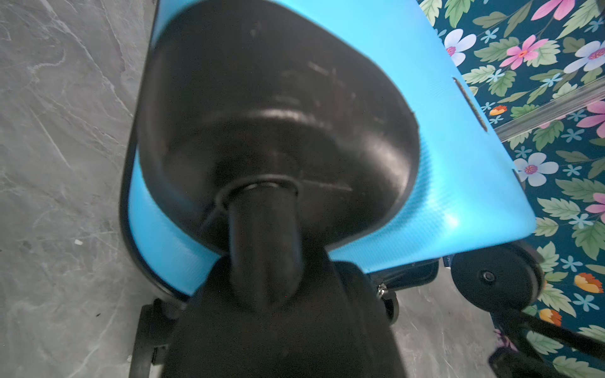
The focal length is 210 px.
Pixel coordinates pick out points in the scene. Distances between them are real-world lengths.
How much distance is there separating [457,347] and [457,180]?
1.691 feet

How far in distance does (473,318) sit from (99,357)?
67.4 centimetres

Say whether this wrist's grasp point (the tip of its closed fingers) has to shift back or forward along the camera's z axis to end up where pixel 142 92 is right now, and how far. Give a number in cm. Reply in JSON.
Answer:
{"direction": "back", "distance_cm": 3.8}

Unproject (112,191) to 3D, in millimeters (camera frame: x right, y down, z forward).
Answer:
(-179, 1, 213)

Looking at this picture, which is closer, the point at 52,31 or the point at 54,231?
the point at 54,231

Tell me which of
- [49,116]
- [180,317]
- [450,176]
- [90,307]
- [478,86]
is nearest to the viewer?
[180,317]

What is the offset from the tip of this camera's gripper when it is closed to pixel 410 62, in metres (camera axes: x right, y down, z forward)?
(0.057, -0.107, 0.004)

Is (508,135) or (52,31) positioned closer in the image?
(52,31)

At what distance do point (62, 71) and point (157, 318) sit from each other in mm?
277

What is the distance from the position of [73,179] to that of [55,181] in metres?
0.012

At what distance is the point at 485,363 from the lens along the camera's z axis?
448 millimetres

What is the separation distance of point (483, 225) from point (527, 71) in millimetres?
677

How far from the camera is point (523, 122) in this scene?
1.943ft

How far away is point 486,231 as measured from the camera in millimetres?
91

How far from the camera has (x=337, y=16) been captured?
0.248 ft

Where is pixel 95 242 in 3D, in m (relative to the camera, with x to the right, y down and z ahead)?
(-0.178, 0.044, 0.193)

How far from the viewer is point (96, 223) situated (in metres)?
0.198

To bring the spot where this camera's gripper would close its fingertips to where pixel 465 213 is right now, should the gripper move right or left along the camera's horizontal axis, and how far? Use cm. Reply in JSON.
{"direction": "right", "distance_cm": 6.4}

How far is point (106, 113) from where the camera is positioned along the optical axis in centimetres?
23.4

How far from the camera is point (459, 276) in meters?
0.204

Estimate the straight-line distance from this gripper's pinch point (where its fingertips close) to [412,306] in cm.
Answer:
39.4

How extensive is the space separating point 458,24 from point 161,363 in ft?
2.073

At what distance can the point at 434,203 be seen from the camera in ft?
0.239

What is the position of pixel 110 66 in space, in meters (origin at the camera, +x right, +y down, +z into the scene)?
(-0.216, -0.139, 0.253)

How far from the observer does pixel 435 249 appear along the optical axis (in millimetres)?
80

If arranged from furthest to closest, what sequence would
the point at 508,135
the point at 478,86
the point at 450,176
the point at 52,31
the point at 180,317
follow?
the point at 508,135
the point at 478,86
the point at 52,31
the point at 450,176
the point at 180,317

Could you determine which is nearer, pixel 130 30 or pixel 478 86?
pixel 130 30
